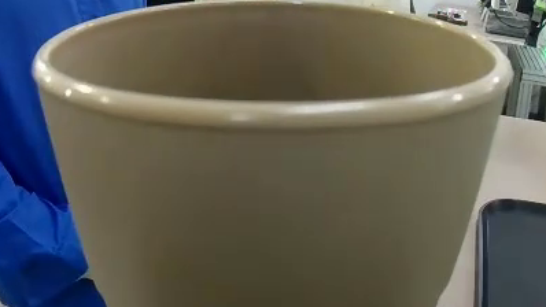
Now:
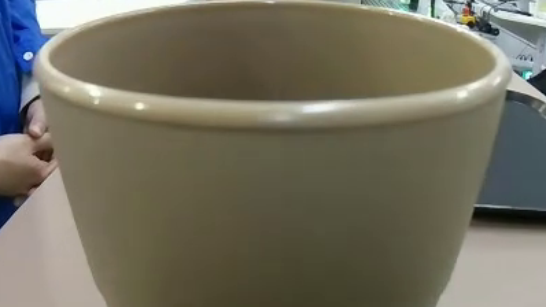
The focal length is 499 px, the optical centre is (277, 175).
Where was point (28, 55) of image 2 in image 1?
hidden
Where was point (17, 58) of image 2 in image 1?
hidden
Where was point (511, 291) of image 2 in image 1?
out of view
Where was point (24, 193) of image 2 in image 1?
hidden
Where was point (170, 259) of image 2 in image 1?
on the gripper
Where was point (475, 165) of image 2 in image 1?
on the gripper
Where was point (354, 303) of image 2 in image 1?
on the gripper
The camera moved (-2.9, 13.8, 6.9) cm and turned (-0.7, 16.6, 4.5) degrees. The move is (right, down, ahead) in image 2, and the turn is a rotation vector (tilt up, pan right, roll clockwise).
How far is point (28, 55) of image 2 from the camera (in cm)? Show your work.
Same point in image 1: hidden, so can't triangulate
Estimated depth ≈ 58.5 cm
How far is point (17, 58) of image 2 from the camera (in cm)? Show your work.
Same point in image 1: hidden, so can't triangulate
Estimated depth ≈ 58.0 cm
